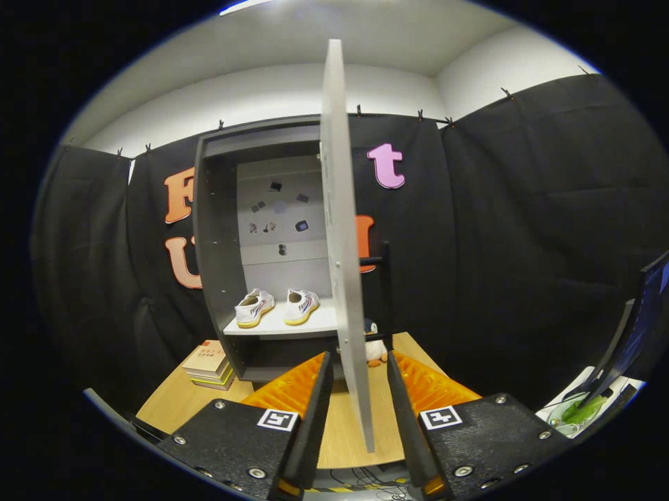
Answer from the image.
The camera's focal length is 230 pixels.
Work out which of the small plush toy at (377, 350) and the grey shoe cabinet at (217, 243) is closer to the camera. the grey shoe cabinet
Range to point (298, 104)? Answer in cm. about 110.2 cm
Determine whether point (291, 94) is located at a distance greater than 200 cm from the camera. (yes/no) no
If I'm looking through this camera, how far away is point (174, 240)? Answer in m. about 0.990 m
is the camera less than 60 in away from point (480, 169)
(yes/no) yes
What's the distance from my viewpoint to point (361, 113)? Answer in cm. about 109.8 cm
